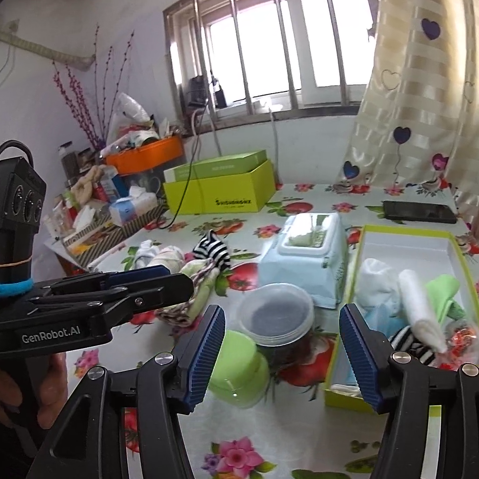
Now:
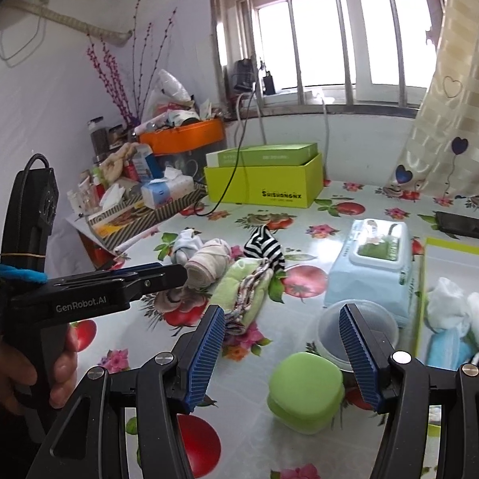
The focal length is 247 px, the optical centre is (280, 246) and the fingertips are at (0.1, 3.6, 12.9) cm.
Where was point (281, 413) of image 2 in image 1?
[218, 391]
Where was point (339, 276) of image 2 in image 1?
[268, 266]
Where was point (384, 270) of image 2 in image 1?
[308, 257]
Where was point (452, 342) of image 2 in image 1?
[376, 318]
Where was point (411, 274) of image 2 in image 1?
[340, 259]
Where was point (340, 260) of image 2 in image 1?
[269, 252]
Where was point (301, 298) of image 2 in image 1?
[242, 291]
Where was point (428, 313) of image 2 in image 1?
[356, 293]
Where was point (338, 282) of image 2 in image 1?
[267, 272]
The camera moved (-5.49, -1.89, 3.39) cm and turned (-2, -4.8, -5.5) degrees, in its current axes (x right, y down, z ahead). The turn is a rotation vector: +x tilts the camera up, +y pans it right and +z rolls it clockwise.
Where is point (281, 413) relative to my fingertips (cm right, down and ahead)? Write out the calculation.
Same point in image 1: (218, 391)
Lens distortion: too large to triangulate
Depth by eye ≈ 14.8 cm
Right of the camera ≈ 0.0 cm
Down from the camera ≈ 12.0 cm
From the fingertips = (right, down, depth) − fingertips = (0.0, 12.0, 14.8) − (0.1, 3.6, 12.9) = (-0.1, 8.4, 1.9) cm
Between the fingers? no
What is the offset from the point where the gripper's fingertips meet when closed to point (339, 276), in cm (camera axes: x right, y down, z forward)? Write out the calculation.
Same point in image 1: (268, 266)
Lens distortion: small
Without the rotation = (268, 266) rotated by (2, 4.8, 5.5) degrees = (287, 257)
Shift in x = 287 − 339 = -52 px
Pixels from centre = 287 − 280 = 7 px
Depth = (focal length × move right − pixels from centre × move ahead) ÷ shift = (247 × (-5.49) − 7 × 3.39) ÷ (-52) = (-1356.03 − 23.73) ÷ (-52) = -1379.76 ÷ (-52) = 26.5 cm
Right of the camera ≈ 6.5 cm
Down from the camera ≈ 3.3 cm
From the fingertips = (right, down, depth) − fingertips = (6.5, 3.3, 26.5) − (0.1, 3.6, 12.9) = (6.4, -0.3, 13.6) cm
Between the fingers? no
